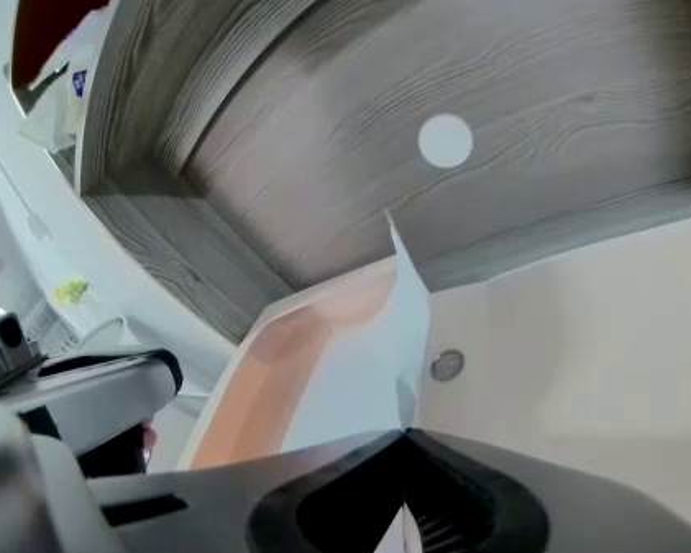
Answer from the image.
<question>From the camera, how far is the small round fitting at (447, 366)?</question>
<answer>It's 16.5 cm away.</answer>
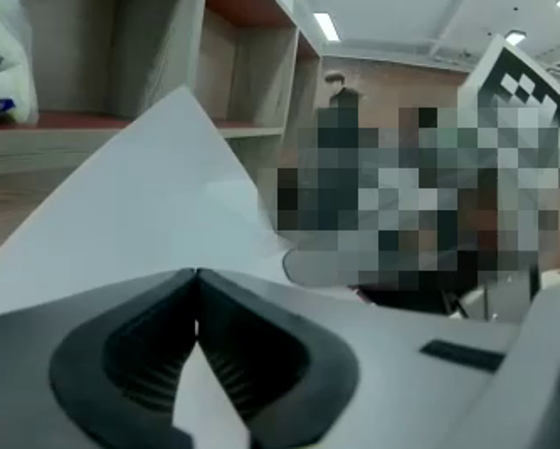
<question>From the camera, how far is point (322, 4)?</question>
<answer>It's 291.5 cm away.</answer>
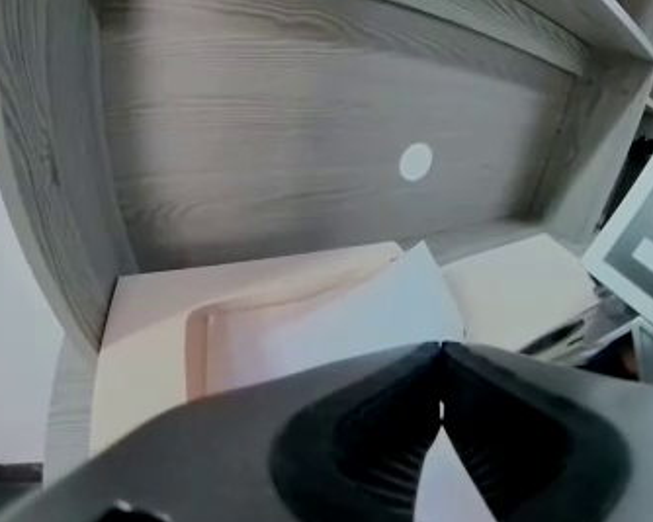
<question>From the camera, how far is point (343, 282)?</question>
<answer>It's 27.3 cm away.</answer>
